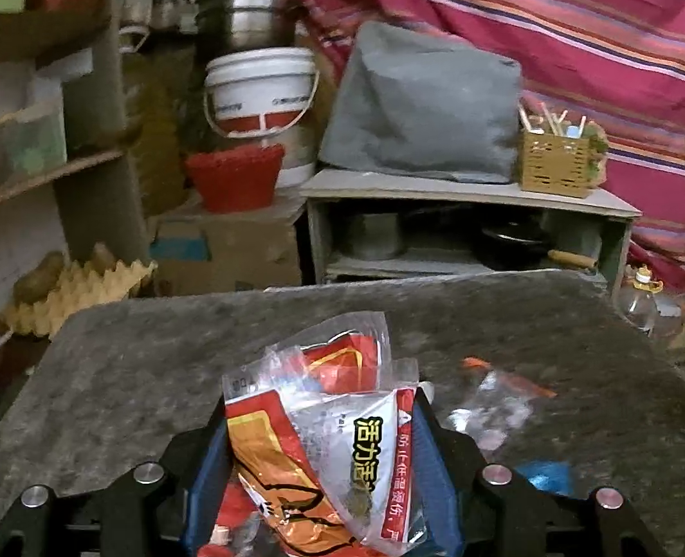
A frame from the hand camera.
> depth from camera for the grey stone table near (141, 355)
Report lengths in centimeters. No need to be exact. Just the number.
39
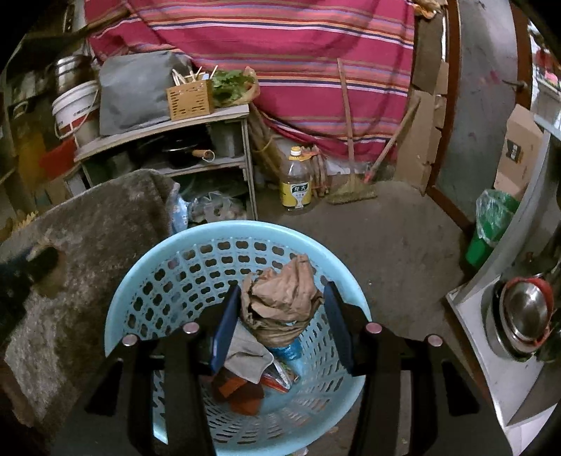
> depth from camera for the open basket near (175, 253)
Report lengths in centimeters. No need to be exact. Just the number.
24
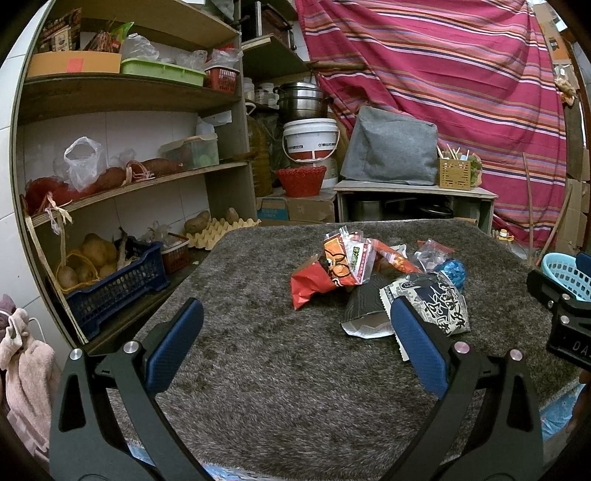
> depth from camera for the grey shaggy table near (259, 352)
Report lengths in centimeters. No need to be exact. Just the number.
24
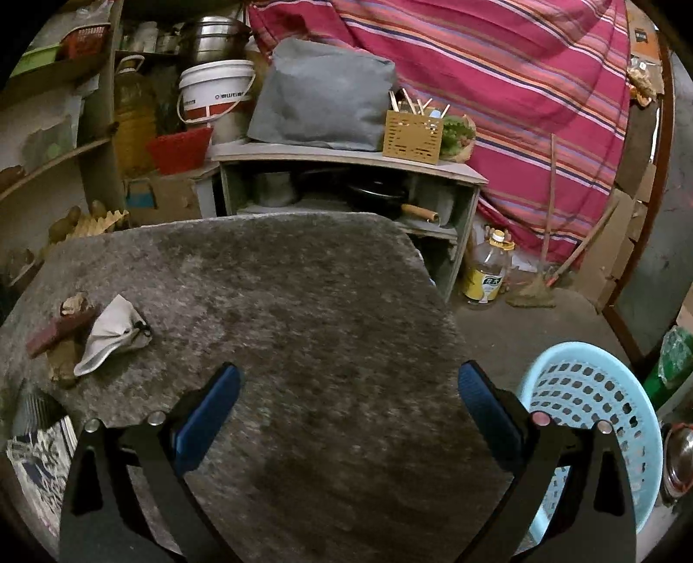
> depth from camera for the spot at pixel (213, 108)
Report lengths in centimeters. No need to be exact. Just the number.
69
